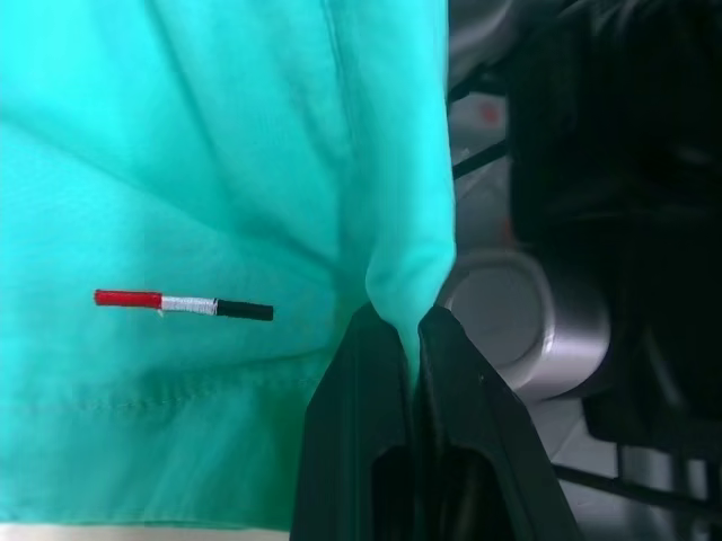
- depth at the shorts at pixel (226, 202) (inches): 3.9
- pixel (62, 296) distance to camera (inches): 3.5
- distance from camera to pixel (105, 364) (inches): 3.6
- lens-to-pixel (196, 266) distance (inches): 3.8
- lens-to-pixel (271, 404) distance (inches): 3.7
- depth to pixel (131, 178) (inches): 3.8
